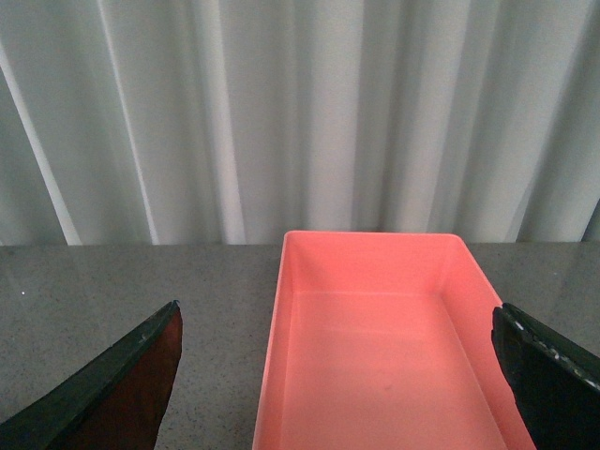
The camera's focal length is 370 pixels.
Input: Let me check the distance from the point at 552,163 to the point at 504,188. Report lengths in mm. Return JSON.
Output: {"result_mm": 90}
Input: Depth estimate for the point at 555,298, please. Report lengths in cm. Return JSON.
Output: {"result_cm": 54.5}
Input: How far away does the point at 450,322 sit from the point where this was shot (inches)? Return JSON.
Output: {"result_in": 19.6}
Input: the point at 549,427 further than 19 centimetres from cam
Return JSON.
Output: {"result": false}
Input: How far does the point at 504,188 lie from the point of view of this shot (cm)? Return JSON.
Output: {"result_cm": 64.2}
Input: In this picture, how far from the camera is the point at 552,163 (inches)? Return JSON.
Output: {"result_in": 24.9}
